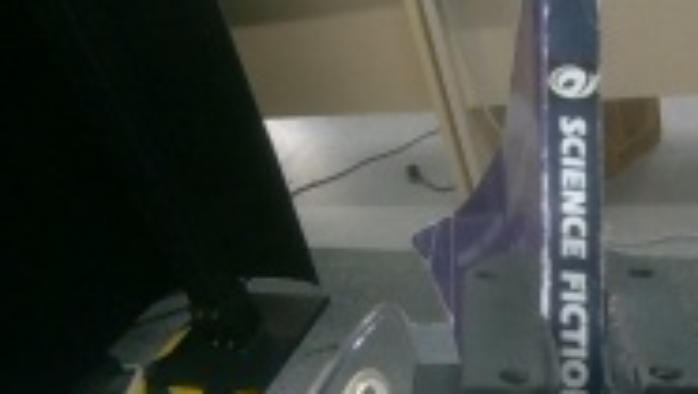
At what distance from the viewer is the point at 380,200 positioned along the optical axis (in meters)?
2.19

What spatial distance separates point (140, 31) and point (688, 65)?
0.97 m

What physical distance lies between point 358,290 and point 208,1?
28.19 inches

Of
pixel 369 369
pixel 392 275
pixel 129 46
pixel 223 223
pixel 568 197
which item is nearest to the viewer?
pixel 568 197

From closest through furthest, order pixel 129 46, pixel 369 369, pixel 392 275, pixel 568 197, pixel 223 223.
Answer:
pixel 568 197
pixel 369 369
pixel 129 46
pixel 223 223
pixel 392 275

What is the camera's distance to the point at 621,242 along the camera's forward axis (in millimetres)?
1718

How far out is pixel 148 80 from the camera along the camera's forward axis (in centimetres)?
154.1

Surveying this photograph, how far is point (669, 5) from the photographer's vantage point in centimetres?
141.4

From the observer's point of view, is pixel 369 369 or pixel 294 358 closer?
pixel 369 369

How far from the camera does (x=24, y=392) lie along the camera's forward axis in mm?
1567

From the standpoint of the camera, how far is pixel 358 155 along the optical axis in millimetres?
2469

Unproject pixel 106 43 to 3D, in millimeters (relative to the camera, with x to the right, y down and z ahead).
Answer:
(-406, -260, 1515)

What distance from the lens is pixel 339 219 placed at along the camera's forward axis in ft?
7.12

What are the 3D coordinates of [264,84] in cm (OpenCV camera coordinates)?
(-18.1, -25.2, 194.0)

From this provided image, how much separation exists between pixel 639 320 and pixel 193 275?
1688 millimetres

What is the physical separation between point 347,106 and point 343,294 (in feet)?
1.38

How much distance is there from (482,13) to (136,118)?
67.3 cm

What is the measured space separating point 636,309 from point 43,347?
1650 mm

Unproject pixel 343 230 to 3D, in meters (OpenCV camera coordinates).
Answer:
(-0.007, 0.089, 2.113)

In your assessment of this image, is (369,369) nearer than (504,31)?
Yes

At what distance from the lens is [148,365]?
1.80 metres

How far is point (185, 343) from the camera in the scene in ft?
6.00

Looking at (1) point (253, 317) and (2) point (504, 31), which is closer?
(2) point (504, 31)
